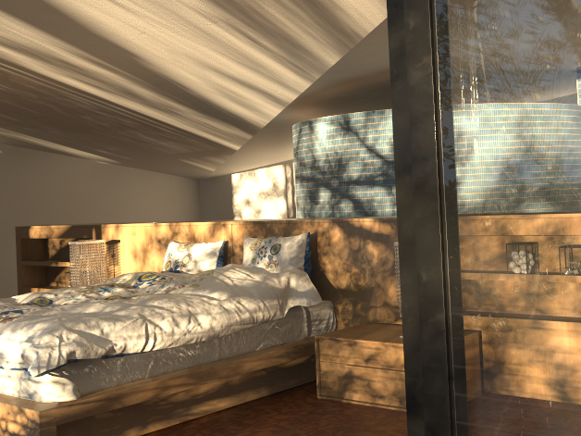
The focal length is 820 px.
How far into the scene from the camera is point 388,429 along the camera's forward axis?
12.9ft

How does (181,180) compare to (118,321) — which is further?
(181,180)

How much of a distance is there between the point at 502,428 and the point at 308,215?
5.35 meters

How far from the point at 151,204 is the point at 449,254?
10.1 metres

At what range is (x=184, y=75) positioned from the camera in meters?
5.99

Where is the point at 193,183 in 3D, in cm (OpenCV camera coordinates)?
(-136, -49, 1165)

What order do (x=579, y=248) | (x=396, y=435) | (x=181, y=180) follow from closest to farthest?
(x=579, y=248)
(x=396, y=435)
(x=181, y=180)

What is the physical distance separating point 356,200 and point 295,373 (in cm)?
164

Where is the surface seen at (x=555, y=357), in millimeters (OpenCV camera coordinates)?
(379, 200, 1156)

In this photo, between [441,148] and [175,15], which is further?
[175,15]

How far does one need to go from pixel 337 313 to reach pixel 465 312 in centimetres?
396

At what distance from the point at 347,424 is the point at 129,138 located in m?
5.40

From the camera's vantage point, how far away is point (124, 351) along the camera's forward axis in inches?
156

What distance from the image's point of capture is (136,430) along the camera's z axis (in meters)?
4.05

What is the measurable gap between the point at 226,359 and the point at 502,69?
349 cm

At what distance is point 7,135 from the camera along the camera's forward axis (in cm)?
901

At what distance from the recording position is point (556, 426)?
116 centimetres

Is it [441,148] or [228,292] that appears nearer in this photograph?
[441,148]

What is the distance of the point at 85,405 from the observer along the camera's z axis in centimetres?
376

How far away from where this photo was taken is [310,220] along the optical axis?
531 cm

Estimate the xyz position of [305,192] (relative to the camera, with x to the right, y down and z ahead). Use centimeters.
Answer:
(12, -21, 658)

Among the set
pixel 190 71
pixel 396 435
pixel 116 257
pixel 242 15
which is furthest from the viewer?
pixel 116 257

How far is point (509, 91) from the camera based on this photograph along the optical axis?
118cm
